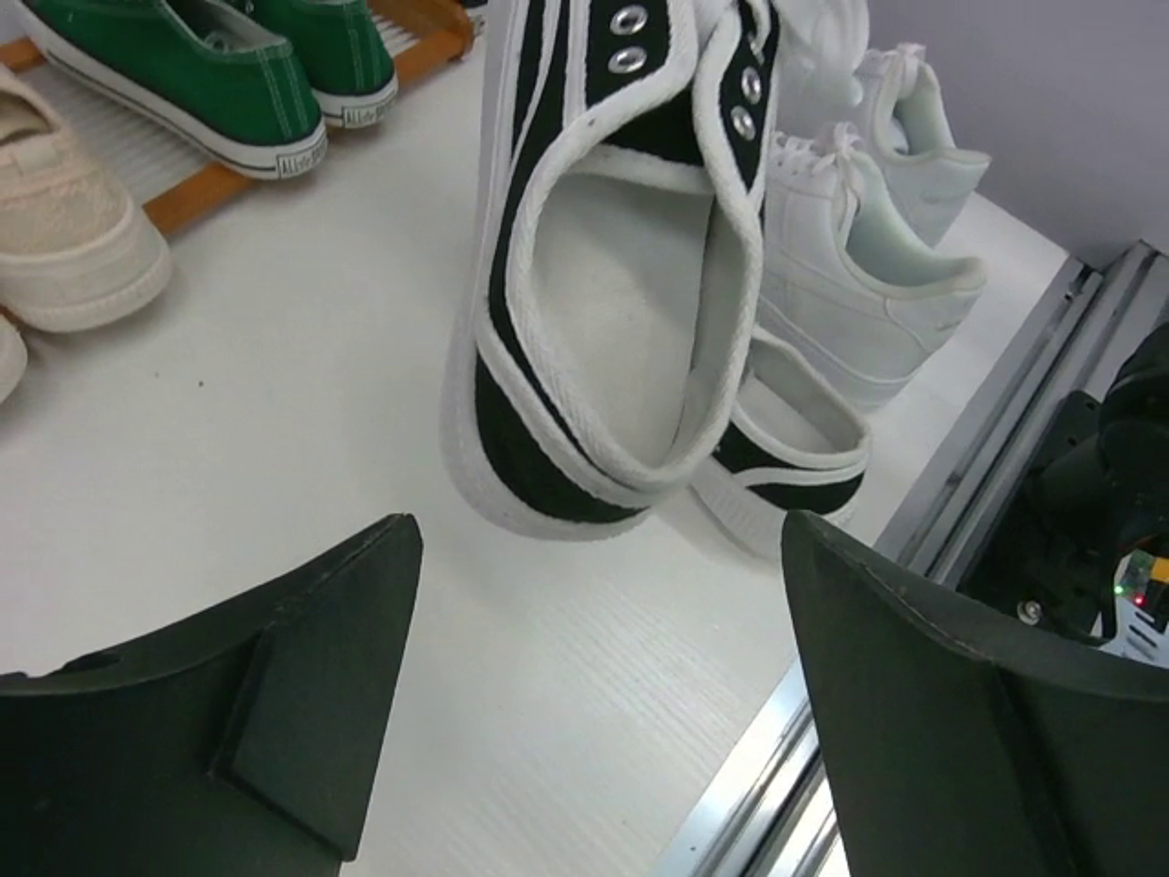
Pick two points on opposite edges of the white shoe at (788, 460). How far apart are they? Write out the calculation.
Real size ≈ 9.9 cm
Opposite edges: (749, 551), (823, 380)
Size in the image = sqrt((823 - 749)^2 + (551 - 380)^2) = 186 px
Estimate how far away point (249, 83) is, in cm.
39.3
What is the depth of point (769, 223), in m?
0.422
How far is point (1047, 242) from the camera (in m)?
0.586
